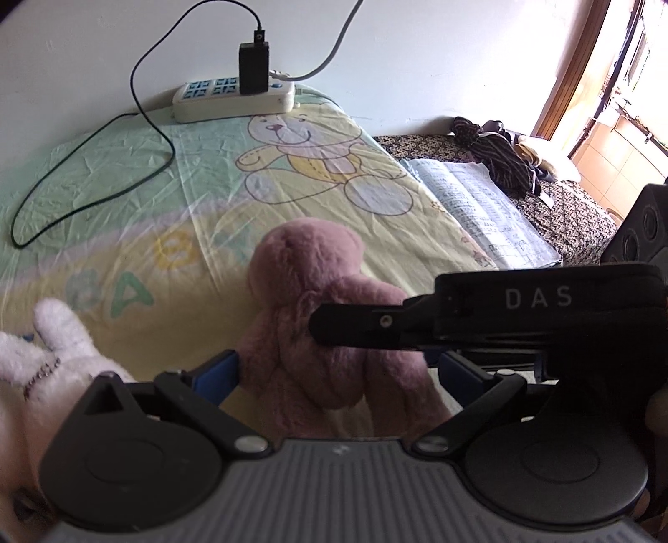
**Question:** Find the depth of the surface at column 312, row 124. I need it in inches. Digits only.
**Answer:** 14.2

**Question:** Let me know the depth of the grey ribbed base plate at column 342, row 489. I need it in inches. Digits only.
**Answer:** 1.9

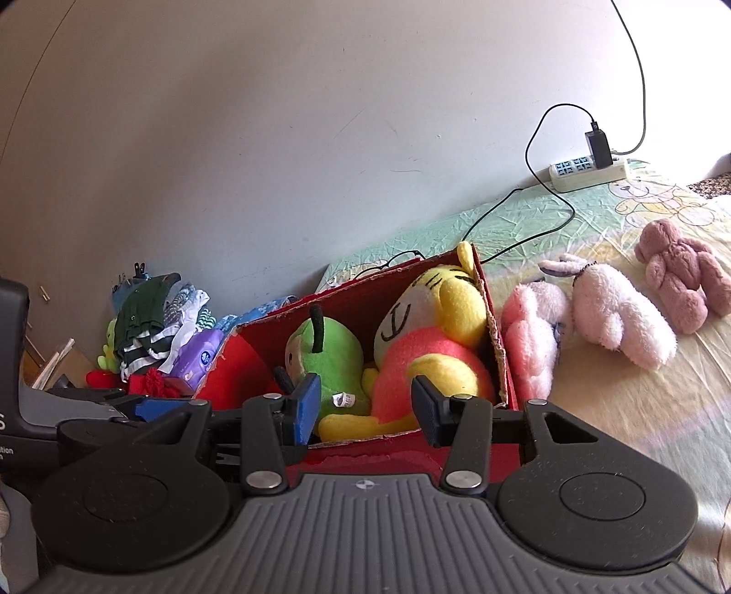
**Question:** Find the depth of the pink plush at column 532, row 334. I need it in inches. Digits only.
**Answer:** 9.8

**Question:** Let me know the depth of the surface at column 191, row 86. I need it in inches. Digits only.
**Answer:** 23.6

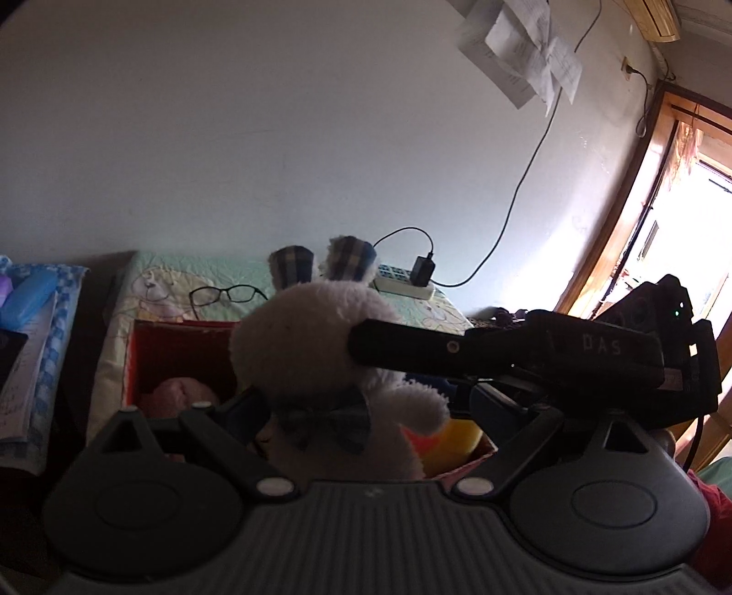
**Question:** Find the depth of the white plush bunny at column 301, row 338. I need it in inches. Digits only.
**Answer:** 4.8

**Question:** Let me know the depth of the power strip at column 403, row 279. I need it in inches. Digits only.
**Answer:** 33.1

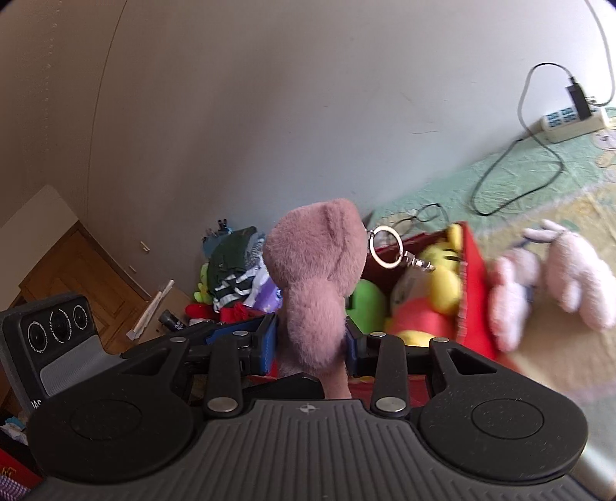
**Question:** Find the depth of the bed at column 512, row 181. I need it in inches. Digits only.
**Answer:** 17.9

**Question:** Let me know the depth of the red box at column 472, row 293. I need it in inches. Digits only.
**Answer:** 9.3

